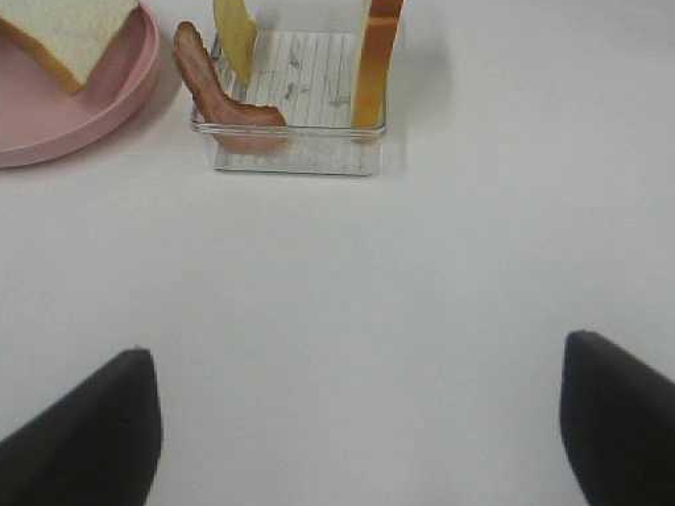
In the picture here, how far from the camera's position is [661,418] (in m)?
0.087

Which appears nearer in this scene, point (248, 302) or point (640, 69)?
point (248, 302)

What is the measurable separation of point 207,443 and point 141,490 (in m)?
0.258

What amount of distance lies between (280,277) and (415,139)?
0.517 ft

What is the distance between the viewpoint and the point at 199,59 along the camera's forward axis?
0.436 meters

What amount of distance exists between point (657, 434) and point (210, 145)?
0.410m

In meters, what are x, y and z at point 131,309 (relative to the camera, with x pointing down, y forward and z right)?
(0.034, 0.410, -0.126)

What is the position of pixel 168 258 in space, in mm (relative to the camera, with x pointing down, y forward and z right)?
(4, 431, -110)

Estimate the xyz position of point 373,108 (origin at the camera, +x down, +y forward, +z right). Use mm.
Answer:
(-101, 455, 25)

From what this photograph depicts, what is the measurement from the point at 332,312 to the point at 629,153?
0.838ft

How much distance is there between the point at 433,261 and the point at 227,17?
0.815ft

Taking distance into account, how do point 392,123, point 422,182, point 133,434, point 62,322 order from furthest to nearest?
point 392,123 > point 422,182 > point 62,322 > point 133,434

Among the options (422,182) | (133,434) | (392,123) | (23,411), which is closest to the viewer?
(133,434)

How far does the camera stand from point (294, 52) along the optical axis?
0.558 metres

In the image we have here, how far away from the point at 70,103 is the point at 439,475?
385 millimetres

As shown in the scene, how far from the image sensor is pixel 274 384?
378mm

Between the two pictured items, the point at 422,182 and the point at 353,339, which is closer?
the point at 353,339

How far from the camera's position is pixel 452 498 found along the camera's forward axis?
340 mm

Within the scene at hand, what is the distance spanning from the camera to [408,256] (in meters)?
0.429

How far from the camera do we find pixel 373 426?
1.189ft

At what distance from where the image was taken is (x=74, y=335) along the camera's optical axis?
0.399 meters

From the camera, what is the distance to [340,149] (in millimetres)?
454

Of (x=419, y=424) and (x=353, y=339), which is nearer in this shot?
(x=419, y=424)
